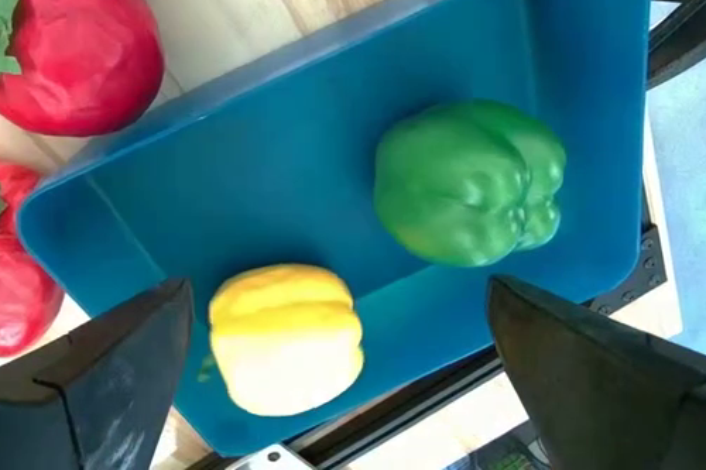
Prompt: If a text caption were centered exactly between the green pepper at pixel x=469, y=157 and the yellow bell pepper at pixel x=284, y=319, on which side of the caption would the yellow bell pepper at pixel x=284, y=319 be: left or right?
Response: Left

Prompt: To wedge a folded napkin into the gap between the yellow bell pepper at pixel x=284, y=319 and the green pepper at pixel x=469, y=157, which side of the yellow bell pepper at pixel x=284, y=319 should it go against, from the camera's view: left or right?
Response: Right

